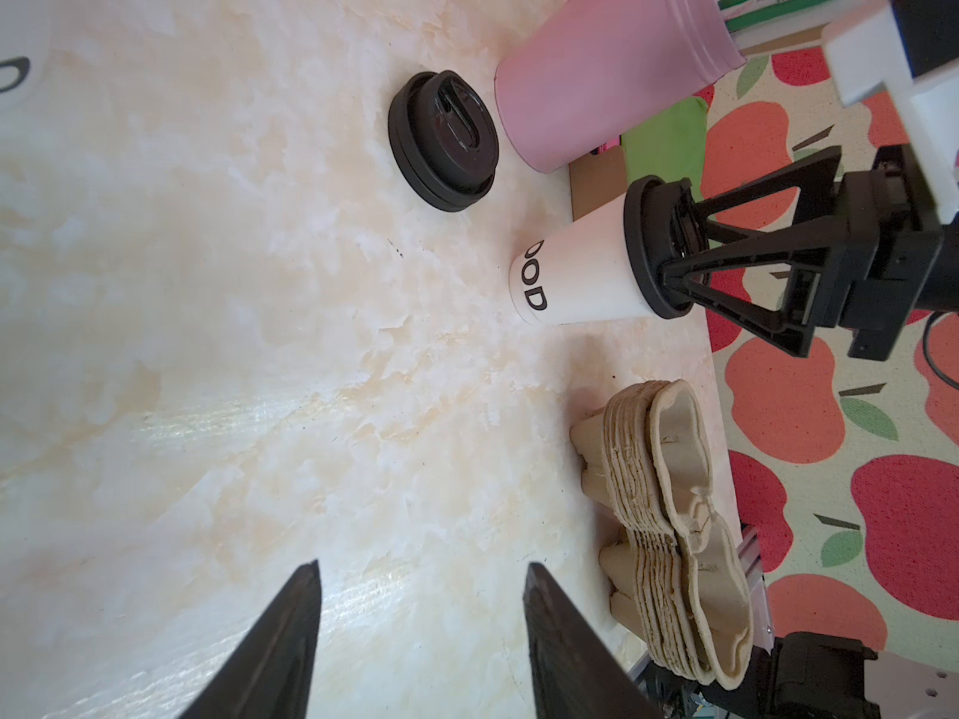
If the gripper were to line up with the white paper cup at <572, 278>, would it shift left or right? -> right
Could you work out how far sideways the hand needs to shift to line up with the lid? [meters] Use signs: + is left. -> -0.012
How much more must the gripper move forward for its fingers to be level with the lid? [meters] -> 0.236
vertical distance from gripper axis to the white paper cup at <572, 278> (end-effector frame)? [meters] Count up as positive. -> 0.003
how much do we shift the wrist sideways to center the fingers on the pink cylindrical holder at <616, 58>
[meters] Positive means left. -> -0.137
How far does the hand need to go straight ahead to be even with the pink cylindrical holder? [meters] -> 0.278
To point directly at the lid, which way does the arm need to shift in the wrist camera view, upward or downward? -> up
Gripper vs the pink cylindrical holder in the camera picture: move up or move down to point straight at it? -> up
